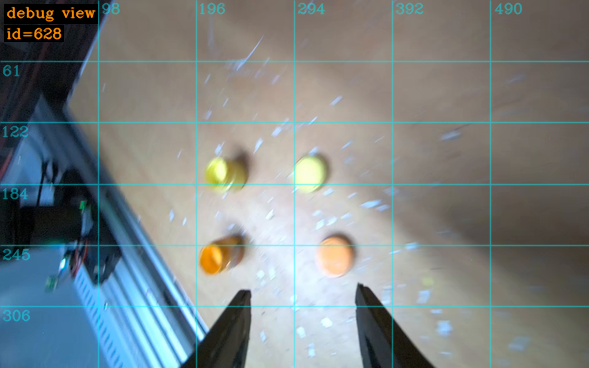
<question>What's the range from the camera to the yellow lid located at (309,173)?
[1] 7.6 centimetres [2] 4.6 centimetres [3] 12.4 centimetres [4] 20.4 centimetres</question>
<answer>[4] 20.4 centimetres</answer>
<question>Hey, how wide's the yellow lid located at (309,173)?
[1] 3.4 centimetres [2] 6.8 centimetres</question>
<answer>[1] 3.4 centimetres</answer>
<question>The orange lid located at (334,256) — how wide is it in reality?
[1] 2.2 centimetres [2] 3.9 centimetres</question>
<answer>[2] 3.9 centimetres</answer>
